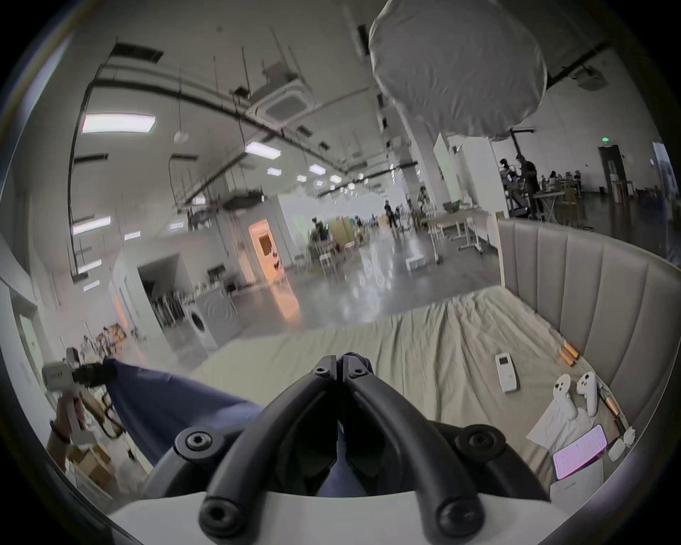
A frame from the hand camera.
I need the depth offset of the spot at pixel (321, 215) relative to the spot at pixel (448, 404), please. A rough figure will do. Tell me briefly.
The spot at pixel (321, 215) sits 24 ft further back.
Say the depth of the spot at pixel (175, 285). A rough figure will do. Tell me briefly.
Approximately 21 ft.
How far away from the viewer does the spot at pixel (343, 105) sit? A rough figure will do. Tell me briefly.
17 ft from the camera.
Could you tell me how far apart the spot at pixel (321, 215) and the spot at pixel (457, 170) really are? A rough figure will do. Tell me briefly.
Roughly 18 ft.
In this image, is the spot at pixel (457, 170) over 5 ft away from the camera? Return a boolean.
true
